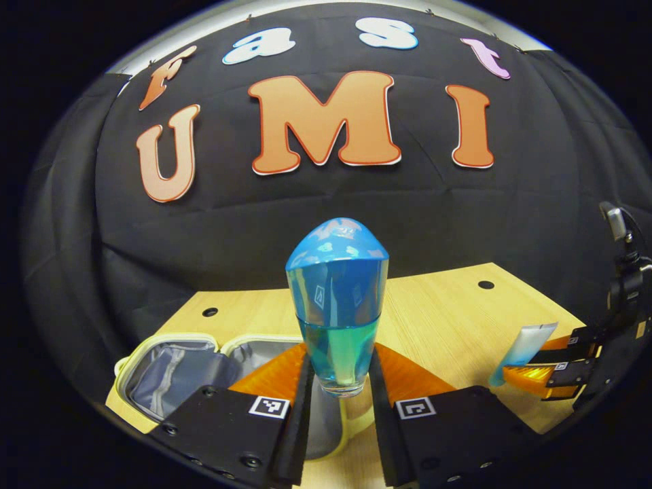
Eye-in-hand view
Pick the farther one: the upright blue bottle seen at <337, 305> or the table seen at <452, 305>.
Probably the table.
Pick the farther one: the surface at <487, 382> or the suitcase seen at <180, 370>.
Probably the suitcase seen at <180, 370>.
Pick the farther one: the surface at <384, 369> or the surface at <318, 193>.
Probably the surface at <318, 193>.
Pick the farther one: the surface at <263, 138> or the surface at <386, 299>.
Probably the surface at <386, 299>.
